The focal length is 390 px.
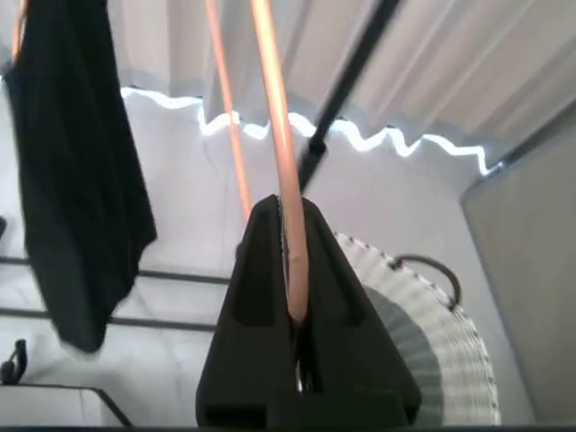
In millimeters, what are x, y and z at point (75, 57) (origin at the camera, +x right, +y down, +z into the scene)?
(-222, -166, 382)

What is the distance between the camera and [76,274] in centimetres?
48.0

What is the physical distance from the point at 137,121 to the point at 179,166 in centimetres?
22.2

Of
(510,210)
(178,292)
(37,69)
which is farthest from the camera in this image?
(510,210)

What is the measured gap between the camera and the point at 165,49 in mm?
1196

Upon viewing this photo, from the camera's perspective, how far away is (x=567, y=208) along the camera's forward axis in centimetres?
120.2

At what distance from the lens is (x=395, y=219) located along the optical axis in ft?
4.656

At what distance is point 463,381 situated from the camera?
0.776 metres

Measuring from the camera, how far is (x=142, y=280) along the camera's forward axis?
1.073 meters

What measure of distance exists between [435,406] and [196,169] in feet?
3.069

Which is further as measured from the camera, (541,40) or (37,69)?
(541,40)

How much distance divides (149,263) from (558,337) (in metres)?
1.190

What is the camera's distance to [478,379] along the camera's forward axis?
744 millimetres

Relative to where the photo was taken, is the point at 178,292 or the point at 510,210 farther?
the point at 510,210

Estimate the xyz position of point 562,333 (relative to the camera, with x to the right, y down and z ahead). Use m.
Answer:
(0.768, 0.330, 1.158)

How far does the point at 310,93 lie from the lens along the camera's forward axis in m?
1.356

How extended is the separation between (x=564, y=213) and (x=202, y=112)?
1185 millimetres

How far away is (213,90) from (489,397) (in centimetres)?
109.9

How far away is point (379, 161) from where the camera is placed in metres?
1.509

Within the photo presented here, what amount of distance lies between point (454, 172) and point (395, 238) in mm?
419

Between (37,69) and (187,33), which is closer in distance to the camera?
(37,69)

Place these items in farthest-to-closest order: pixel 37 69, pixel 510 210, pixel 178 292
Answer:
pixel 510 210 > pixel 178 292 > pixel 37 69

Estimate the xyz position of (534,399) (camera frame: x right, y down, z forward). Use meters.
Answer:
(0.720, 0.538, 1.197)
